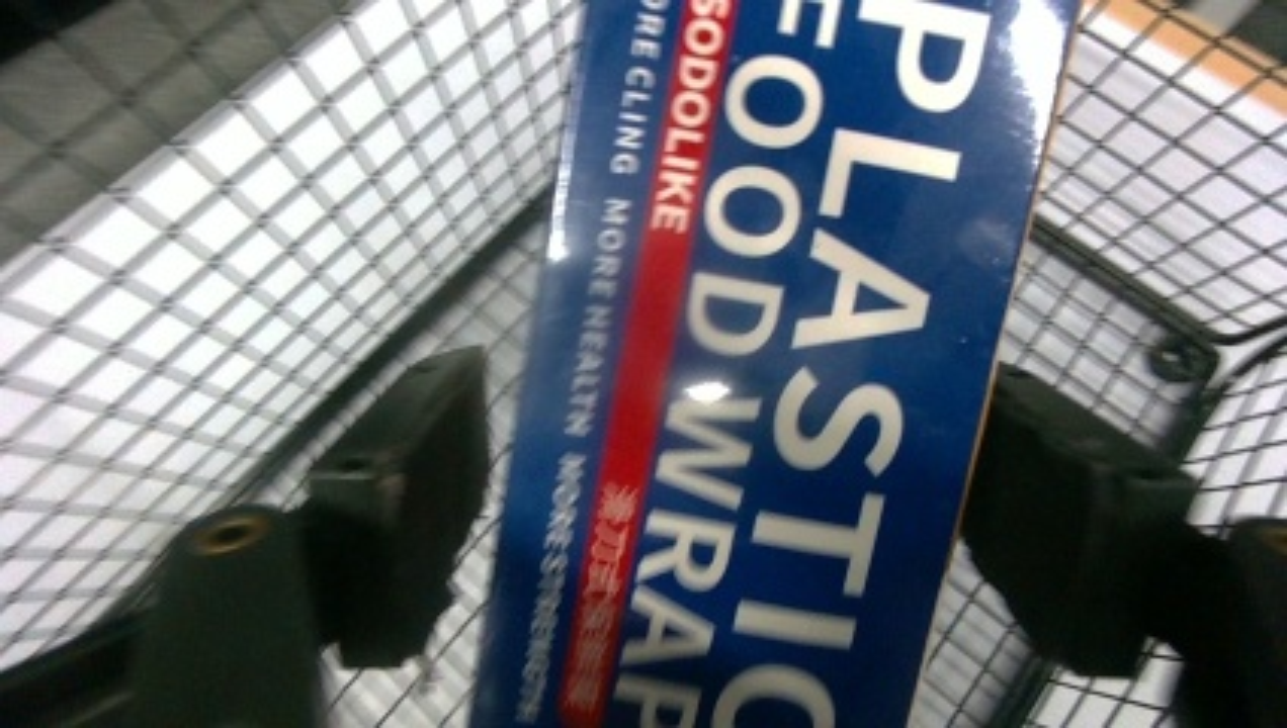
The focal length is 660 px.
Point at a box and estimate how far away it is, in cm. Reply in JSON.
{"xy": [739, 398], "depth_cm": 6.0}
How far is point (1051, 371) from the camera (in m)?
0.21
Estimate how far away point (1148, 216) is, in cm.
21.7
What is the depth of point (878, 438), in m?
0.06
